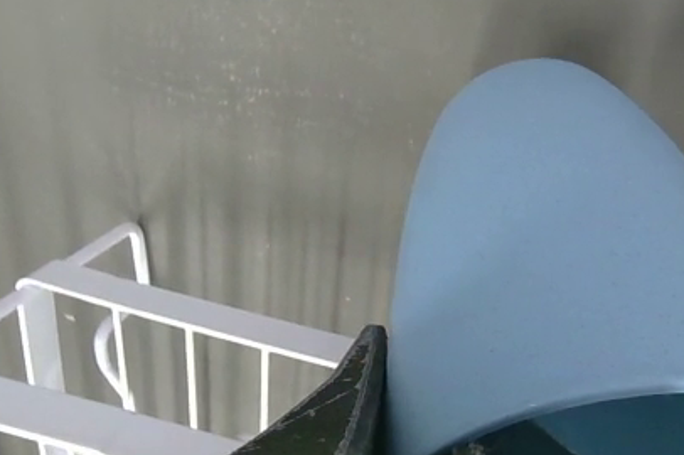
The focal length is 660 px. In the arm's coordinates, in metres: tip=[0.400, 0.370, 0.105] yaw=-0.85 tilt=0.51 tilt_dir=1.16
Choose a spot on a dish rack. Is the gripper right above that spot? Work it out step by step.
Dish rack: at (71, 428)
Going straight down, the gripper lands at: (474, 215)
Gap right in the picture ~ -0.077 m
Gap up in the picture ~ -0.023 m
Picture right, in the arm's axes = (cos(yaw), sin(yaw)) = (cos(-0.85), sin(-0.85)) = (0.660, -0.751)
Picture up, in the arm's axes = (-sin(yaw), cos(yaw)) = (0.751, 0.660)
Move = gap right * picture right + gap up * picture up = -0.077 * (0.660, -0.751) + (-0.023) * (0.751, 0.660) = (-0.068, 0.043) m
Target = tip + move = (0.400, 0.370) + (-0.068, 0.043) = (0.332, 0.413) m
Distance to move = sqrt((-0.068)**2 + 0.043**2) = 0.080 m
Lined up (within 0.02 m)? 0.080 >= 0.02, so no
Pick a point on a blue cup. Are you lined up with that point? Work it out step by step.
Blue cup: at (585, 295)
Going straight down, the gripper lands at: (474, 215)
Gap right in the picture ~ 0.035 m
Gap up in the picture ~ 0.035 m (measured in the arm's xy plane; from this camera angle, the point appears below the landing spot)
Picture right, in the arm's axes = (cos(yaw), sin(yaw)) = (cos(-0.85), sin(-0.85)) = (0.660, -0.751)
Picture up, in the arm's axes = (-sin(yaw), cos(yaw)) = (0.751, 0.660)
Move = gap right * picture right + gap up * picture up = 0.035 * (0.660, -0.751) + 0.035 * (0.751, 0.660) = (0.049, -0.003) m
Target = tip + move = (0.400, 0.370) + (0.049, -0.003) = (0.449, 0.367) m
Distance to move = sqrt(0.049**2 + (-0.003)**2) = 0.049 m
Lined up (within 0.02 m)? 0.049 >= 0.02, so no
